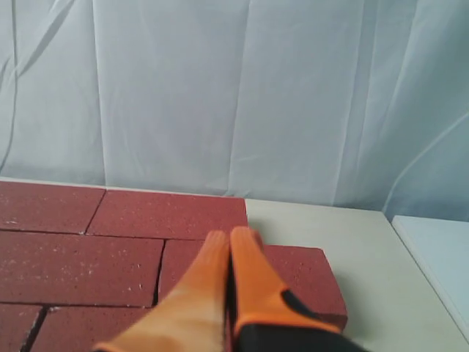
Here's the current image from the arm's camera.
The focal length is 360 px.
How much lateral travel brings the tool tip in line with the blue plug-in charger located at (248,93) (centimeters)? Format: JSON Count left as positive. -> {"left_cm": null}
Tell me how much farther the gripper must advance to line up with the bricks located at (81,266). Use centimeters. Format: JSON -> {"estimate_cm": 28.7}
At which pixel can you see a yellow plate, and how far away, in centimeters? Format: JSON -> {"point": null, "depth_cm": null}
